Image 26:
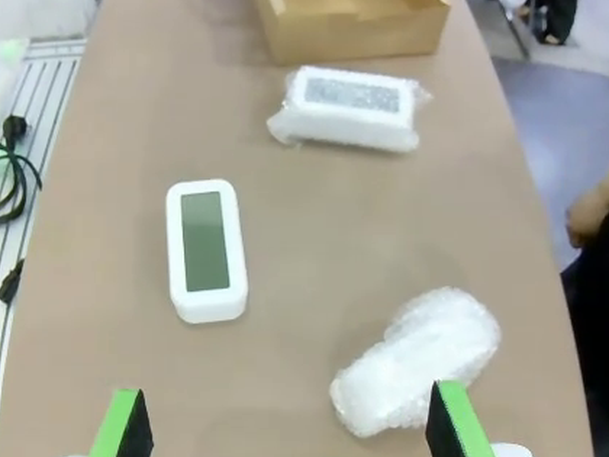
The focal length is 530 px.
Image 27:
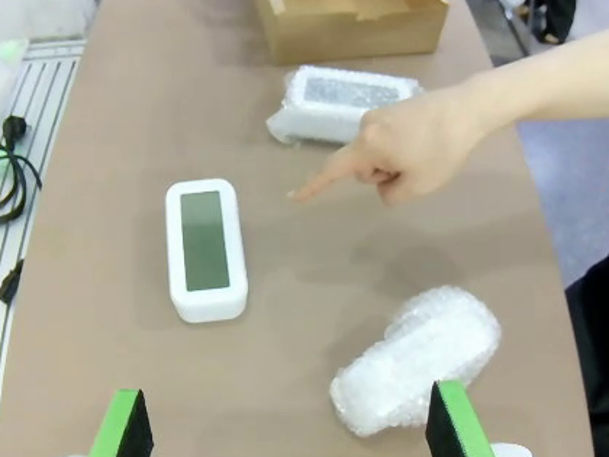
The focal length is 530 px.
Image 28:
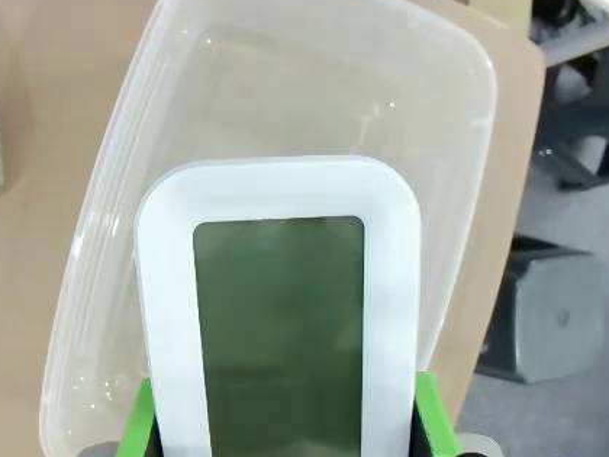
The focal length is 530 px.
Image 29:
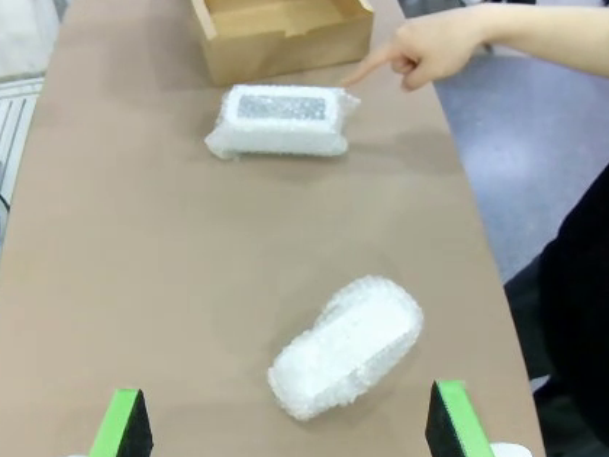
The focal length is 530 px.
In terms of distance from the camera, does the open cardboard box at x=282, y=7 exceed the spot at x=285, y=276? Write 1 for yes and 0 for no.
1
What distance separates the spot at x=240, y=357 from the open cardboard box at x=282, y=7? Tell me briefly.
Close to 60.1 cm.
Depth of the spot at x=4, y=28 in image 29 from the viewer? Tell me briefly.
Somewhere near 173.0 cm.
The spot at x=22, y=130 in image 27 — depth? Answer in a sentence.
It's 75.1 cm away.
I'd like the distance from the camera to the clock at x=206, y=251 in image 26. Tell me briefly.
About 49.0 cm.
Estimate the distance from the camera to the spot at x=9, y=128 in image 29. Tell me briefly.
86.0 cm, roughly.
